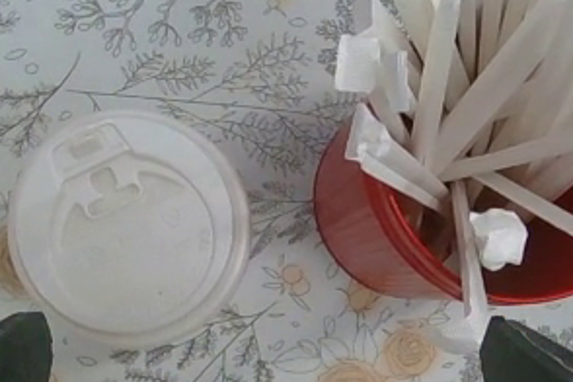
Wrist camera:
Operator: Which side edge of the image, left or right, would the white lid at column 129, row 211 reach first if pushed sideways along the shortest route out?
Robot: left
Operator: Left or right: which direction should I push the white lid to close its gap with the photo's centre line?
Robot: right
